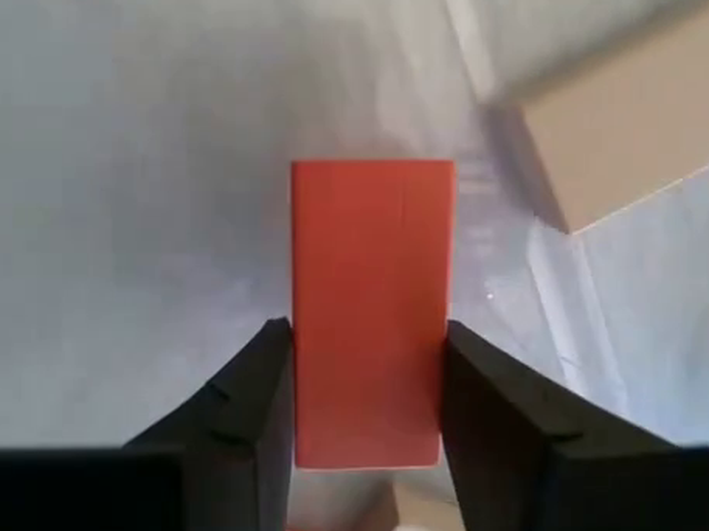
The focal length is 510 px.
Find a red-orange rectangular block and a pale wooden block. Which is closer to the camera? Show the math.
Red-orange rectangular block: at (373, 244), depth ≈ 8.6 cm
Pale wooden block: at (667, 121), depth ≈ 11.4 cm
Compare the depths: 8.6 < 11.4
Closer: red-orange rectangular block
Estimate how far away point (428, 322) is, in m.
0.09
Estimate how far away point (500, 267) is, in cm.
12.5
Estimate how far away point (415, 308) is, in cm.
8.8
